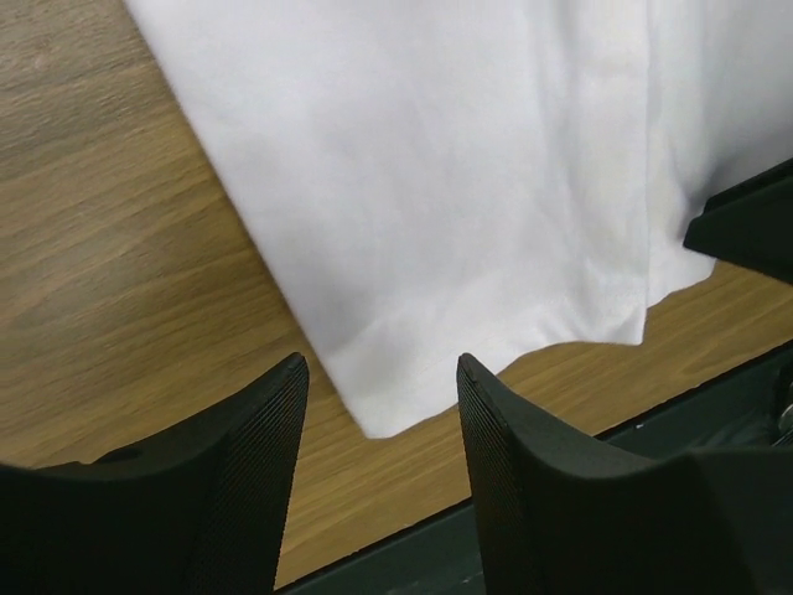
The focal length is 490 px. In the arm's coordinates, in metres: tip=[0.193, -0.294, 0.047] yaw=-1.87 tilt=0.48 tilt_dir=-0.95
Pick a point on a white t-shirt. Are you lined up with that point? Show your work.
White t-shirt: pixel (477, 176)
Where the gripper would land: (355, 315)
Gap right in the picture ≈ 0.044 m
Gap up in the picture ≈ 0.047 m
Picture right, in the arm's axes = (cos(yaw), sin(yaw)) = (cos(-1.87), sin(-1.87)) = (-0.295, -0.956)
Picture up, in the arm's axes = (-sin(yaw), cos(yaw)) = (0.956, -0.295)
Move = gap right × picture right + gap up × picture up = 0.044 × (-0.295, -0.956) + 0.047 × (0.956, -0.295) = (0.032, -0.056) m
Goal = tip + move = (0.193, -0.294) + (0.032, -0.056) = (0.225, -0.350) m
Distance to move = √(0.032² + (-0.056)²) = 0.064 m
Lined up (within 0.02 m)? 0.064 ≥ 0.02, so no
